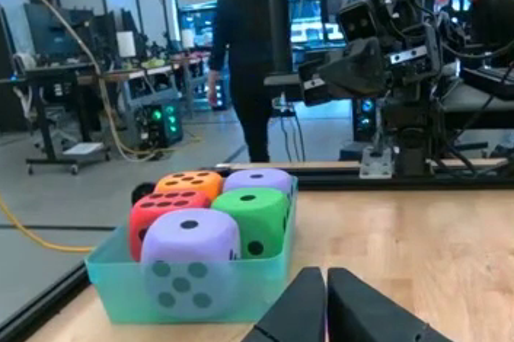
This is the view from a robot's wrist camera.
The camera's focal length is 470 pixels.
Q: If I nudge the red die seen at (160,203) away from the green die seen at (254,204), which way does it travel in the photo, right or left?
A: left
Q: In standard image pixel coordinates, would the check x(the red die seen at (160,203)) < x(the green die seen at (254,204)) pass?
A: yes
